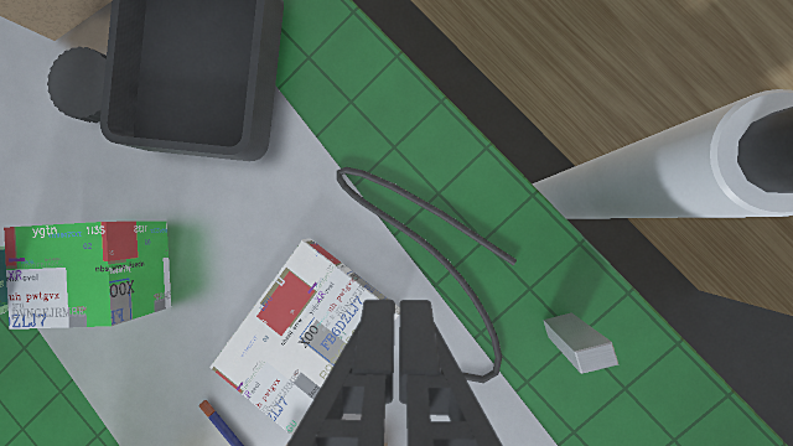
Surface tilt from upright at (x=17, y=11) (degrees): 0
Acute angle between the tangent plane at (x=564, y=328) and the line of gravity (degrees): 0
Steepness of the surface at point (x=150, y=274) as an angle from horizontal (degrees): 90
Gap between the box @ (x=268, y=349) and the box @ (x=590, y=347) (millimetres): 112
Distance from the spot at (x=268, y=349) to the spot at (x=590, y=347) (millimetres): 235
